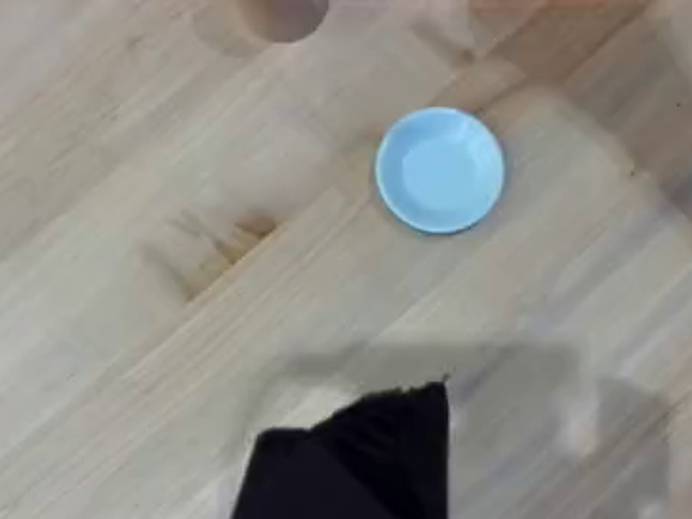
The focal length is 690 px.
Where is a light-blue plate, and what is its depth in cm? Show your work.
Location: (441, 168)
Edge pixels: (395, 125), (485, 215)
Span in the image = sqrt((485 - 395)^2 + (215 - 125)^2) = 127 px
True span: about 7.9 cm
Depth = focal length * true span / span in the image = 690 * 7.9 / 127 = 42.9 cm
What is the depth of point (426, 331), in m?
0.43
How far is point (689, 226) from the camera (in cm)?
44.9
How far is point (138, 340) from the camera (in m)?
0.42
